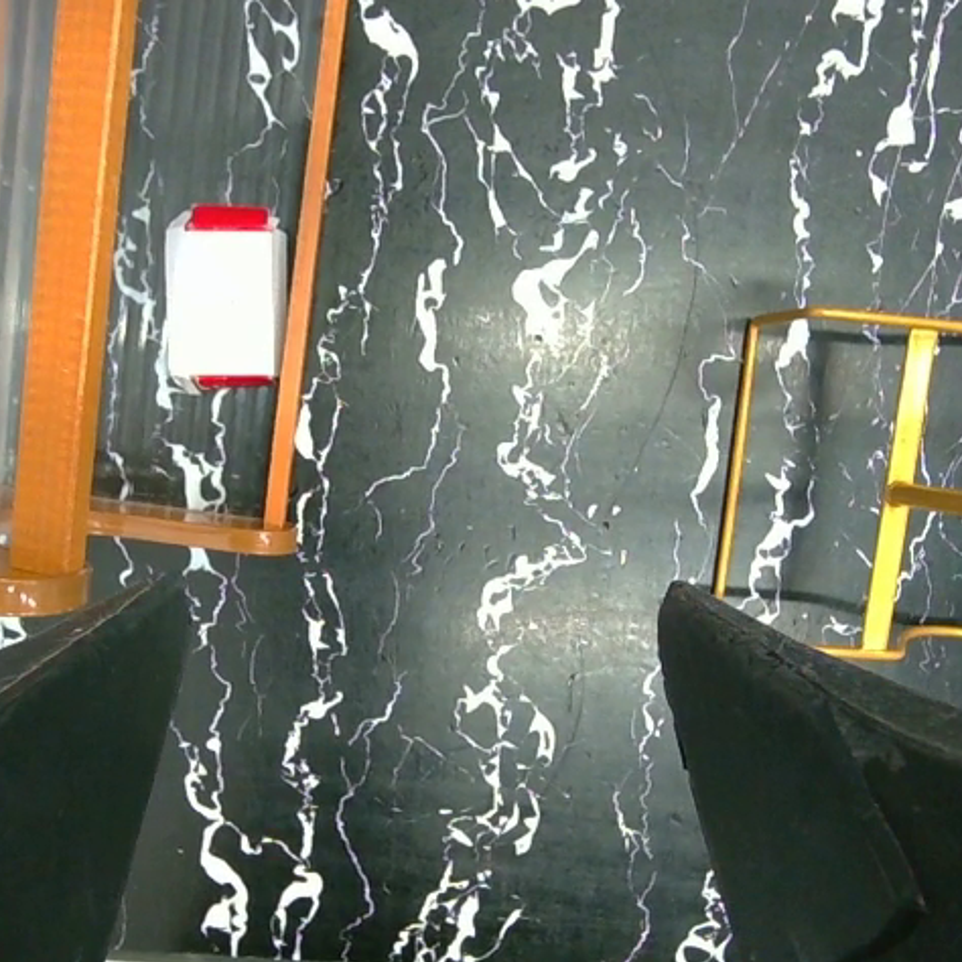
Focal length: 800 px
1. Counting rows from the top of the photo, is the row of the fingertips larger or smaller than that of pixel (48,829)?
smaller
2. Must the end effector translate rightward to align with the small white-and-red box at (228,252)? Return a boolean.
false
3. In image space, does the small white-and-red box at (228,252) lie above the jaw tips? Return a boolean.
true
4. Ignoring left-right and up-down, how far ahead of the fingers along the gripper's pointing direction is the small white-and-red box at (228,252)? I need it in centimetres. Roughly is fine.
approx. 23 centimetres
